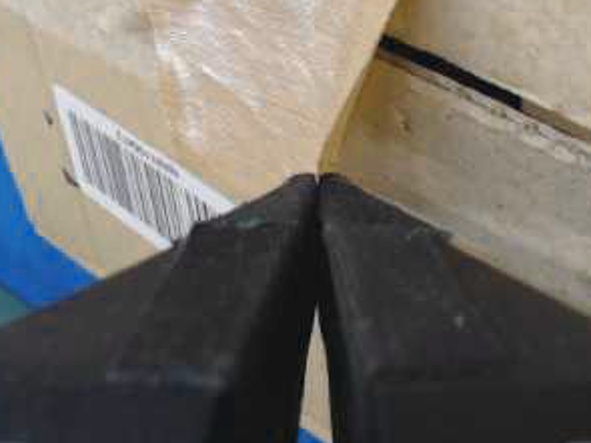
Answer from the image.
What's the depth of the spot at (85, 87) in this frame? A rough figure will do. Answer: Around 23cm.
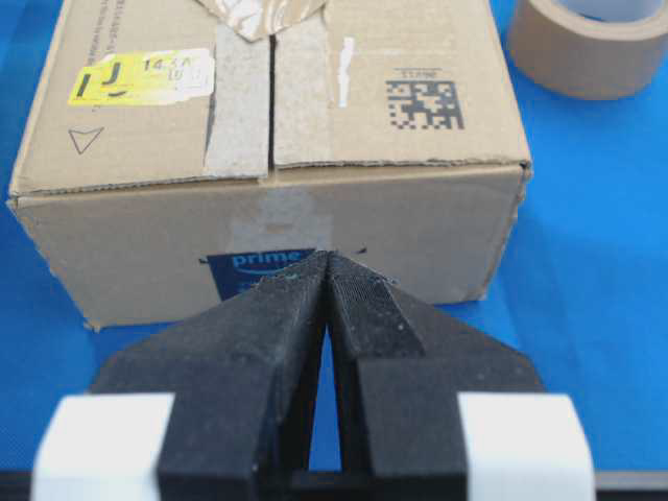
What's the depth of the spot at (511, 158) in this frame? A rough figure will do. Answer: Around 25cm.
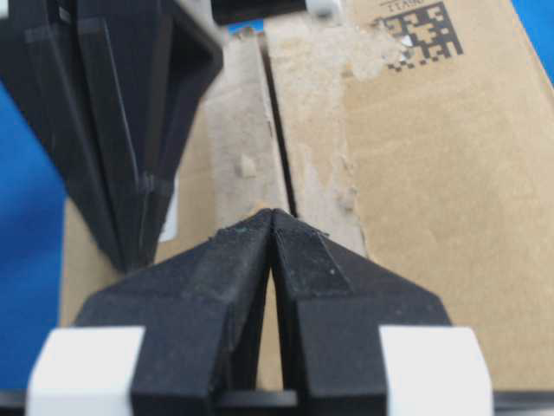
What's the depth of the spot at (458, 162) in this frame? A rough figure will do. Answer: Around 19cm.
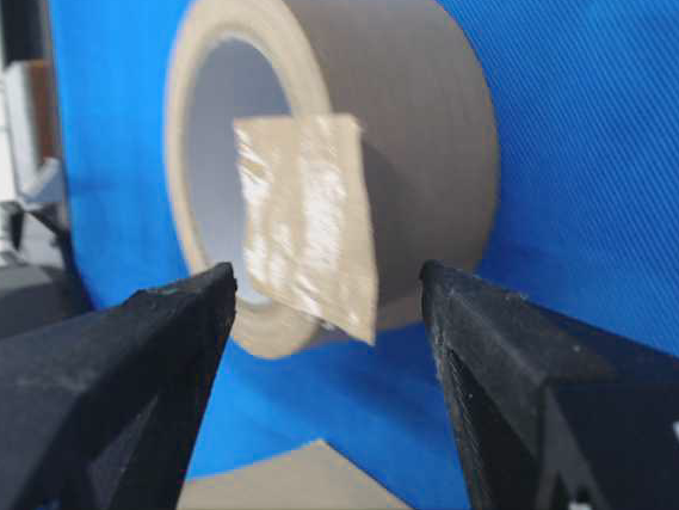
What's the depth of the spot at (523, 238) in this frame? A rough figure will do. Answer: Around 17cm.
